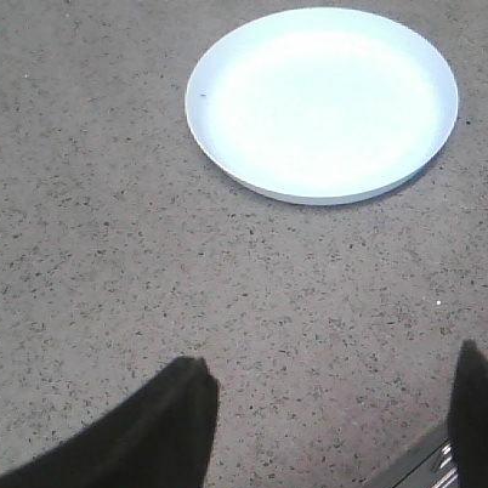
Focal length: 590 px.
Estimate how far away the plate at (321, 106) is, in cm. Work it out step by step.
Real size ≈ 18.2 cm
Opposite edges: (186, 106), (458, 106)
Size in the image = 458 − 186 = 272 px
Depth = focal length × real size ÷ size in the image = 590 × 18.2 ÷ 272 = 39.5 cm
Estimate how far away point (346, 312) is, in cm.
33.4
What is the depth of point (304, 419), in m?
0.301
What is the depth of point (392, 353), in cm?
32.0
